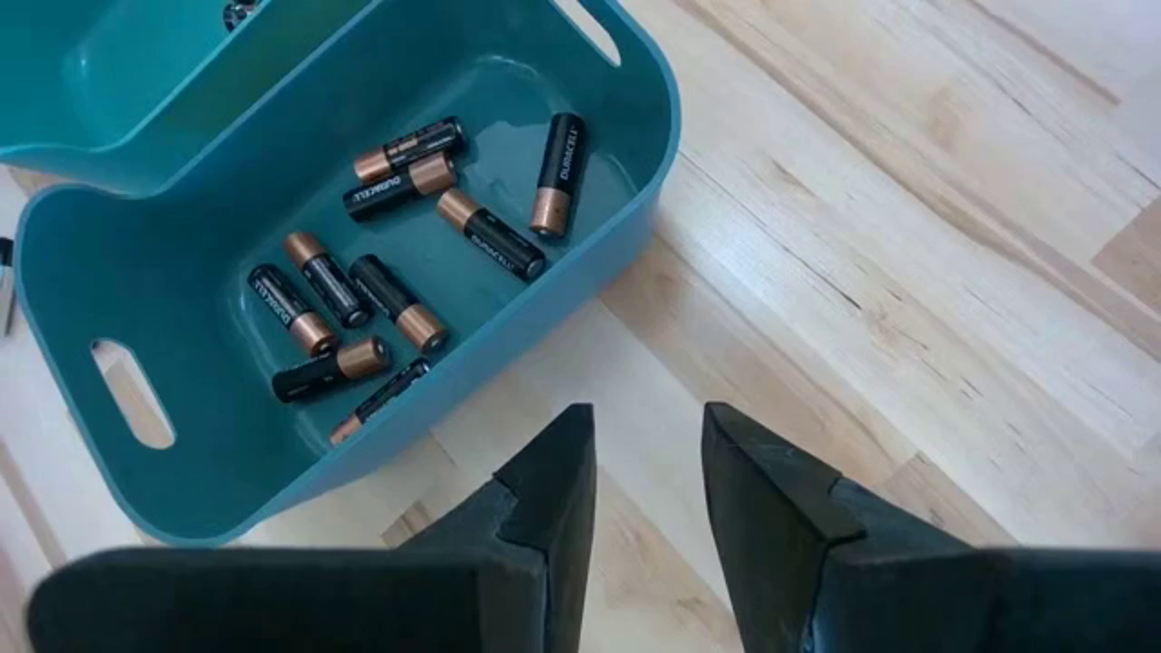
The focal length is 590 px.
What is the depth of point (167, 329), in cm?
22.9
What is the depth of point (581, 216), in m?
0.240
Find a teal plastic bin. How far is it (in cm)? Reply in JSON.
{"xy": [135, 263], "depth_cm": 22.6}
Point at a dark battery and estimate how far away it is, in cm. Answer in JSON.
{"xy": [303, 323], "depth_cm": 24.5}
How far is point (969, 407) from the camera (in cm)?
20.3
